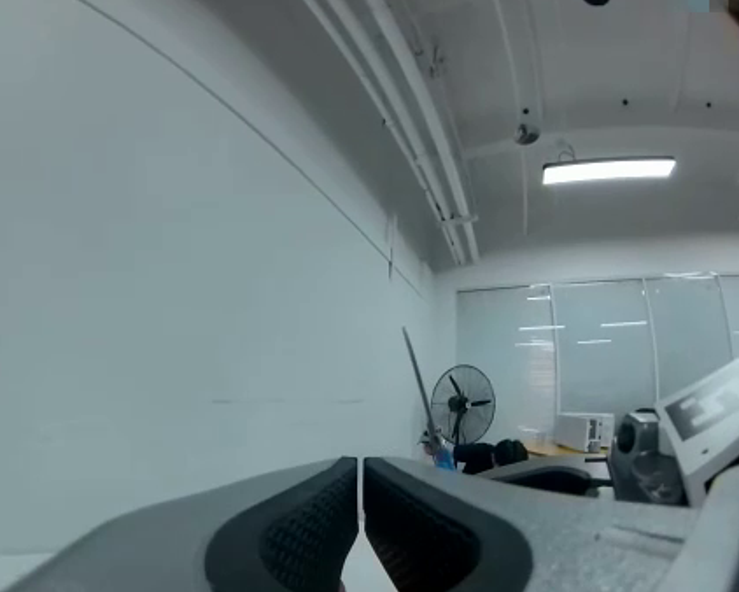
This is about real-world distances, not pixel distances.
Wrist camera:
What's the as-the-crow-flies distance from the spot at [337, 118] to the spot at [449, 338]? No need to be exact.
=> Best guess: 2.6 meters.
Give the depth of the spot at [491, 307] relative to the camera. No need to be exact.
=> I'd estimate 3.1 meters.
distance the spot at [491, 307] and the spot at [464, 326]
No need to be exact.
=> My estimate is 0.4 meters.
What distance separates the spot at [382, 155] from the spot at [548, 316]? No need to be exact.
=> Just about 2.5 meters.
